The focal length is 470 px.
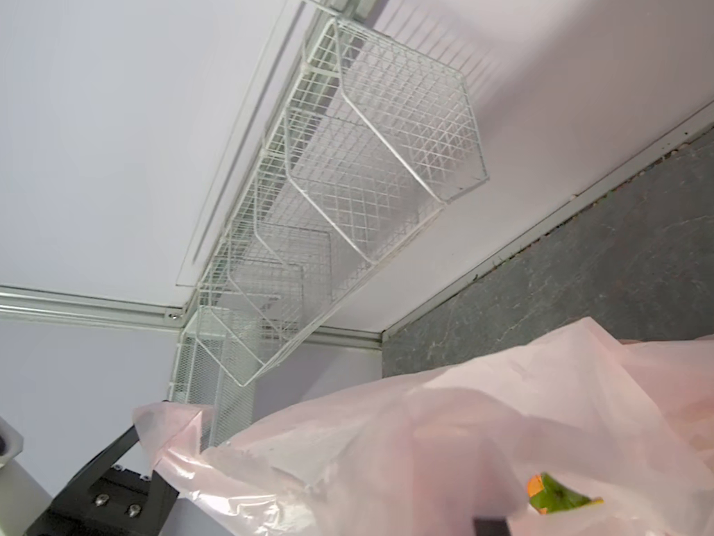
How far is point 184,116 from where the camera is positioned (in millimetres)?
522

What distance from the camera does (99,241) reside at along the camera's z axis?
0.763 metres

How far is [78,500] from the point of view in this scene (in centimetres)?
36.2

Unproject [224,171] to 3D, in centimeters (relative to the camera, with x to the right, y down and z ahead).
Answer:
(-14.5, -10.8, 58.8)

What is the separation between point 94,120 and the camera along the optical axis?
0.542m

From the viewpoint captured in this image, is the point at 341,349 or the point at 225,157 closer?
the point at 225,157

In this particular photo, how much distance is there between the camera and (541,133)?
506mm

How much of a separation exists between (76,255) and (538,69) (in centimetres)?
70.7

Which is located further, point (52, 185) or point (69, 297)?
point (69, 297)

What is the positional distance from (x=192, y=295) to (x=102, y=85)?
1.425 ft

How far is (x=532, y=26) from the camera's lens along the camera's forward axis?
0.392m

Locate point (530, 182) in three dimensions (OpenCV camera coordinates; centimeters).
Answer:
(23.1, -10.6, 58.2)

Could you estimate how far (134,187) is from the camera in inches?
25.11

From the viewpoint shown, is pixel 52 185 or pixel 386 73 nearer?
pixel 386 73

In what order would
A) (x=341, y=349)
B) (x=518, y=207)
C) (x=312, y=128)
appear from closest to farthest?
(x=312, y=128) → (x=518, y=207) → (x=341, y=349)

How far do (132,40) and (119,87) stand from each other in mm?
63

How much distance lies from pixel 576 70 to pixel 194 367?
0.770 m

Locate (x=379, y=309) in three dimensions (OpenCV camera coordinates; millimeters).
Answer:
(57, 78, 990)

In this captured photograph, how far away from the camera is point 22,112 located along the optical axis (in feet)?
1.792

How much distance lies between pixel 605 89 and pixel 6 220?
2.516 ft

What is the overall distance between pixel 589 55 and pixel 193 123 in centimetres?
40.8

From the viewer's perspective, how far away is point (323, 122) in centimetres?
51.2

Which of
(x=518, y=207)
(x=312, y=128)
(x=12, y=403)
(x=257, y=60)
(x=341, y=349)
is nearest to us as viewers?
(x=257, y=60)
